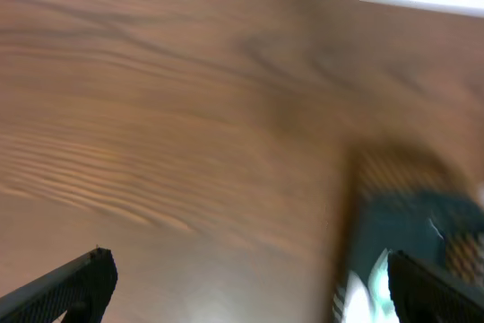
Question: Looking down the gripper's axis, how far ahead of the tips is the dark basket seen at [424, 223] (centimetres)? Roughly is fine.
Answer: 19

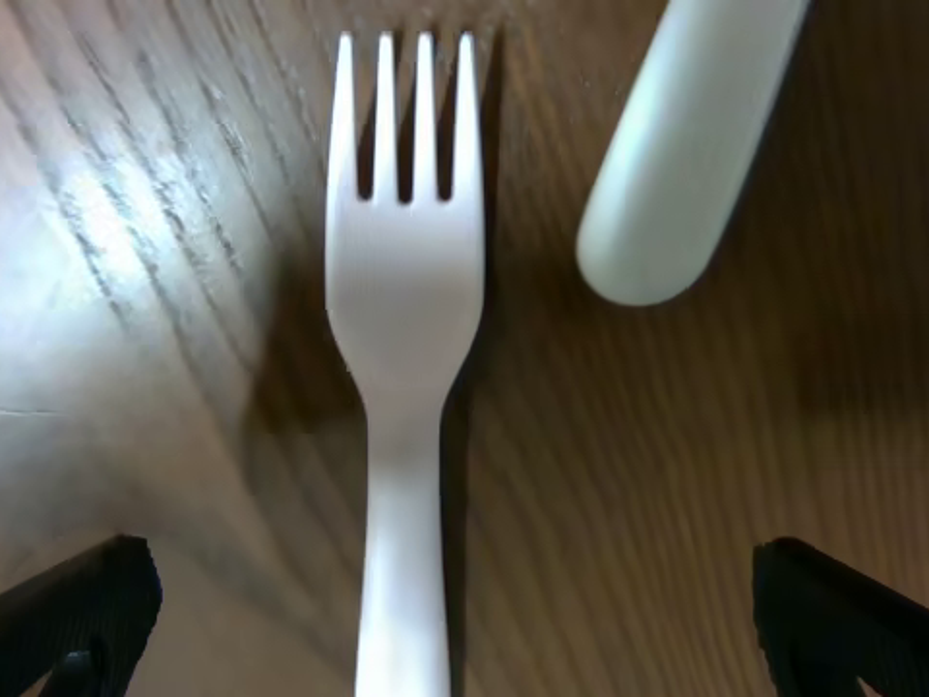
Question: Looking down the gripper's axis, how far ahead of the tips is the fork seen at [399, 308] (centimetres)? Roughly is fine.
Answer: 3

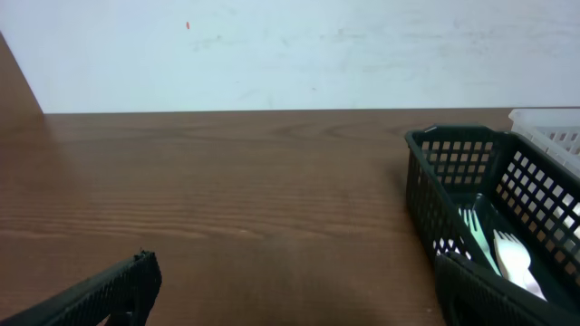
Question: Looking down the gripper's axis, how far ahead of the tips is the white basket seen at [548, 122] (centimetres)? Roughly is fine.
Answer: 28

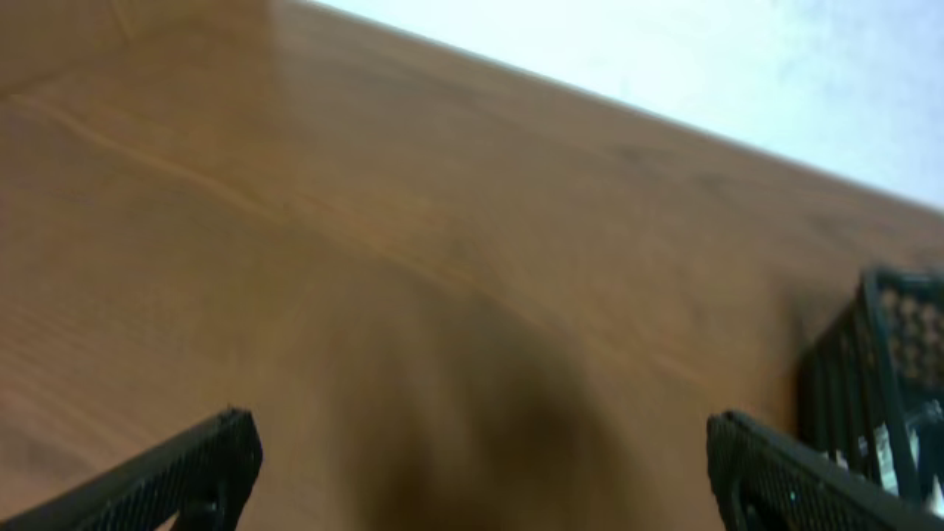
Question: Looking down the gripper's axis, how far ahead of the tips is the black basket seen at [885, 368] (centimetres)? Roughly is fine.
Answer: 13

